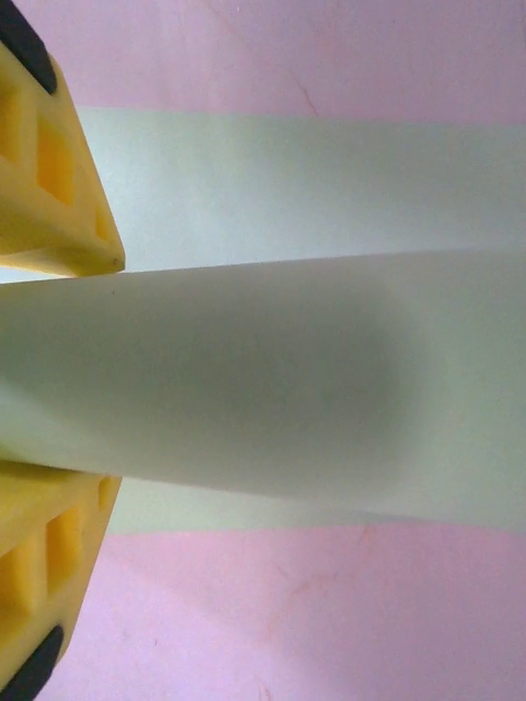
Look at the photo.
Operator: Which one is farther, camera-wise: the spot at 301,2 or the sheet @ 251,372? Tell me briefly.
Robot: The spot at 301,2 is deeper.
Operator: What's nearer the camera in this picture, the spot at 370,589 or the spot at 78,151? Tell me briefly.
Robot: Pretty sure it's the spot at 78,151.
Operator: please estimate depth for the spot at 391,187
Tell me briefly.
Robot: Roughly 10.2cm from the viewpoint.
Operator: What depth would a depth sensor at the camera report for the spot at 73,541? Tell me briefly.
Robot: The camera is 7.1cm from the spot at 73,541.
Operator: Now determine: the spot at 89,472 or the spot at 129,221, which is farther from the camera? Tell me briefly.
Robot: The spot at 129,221.
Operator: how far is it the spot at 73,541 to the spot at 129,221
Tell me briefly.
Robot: Best guess: 8.5cm.
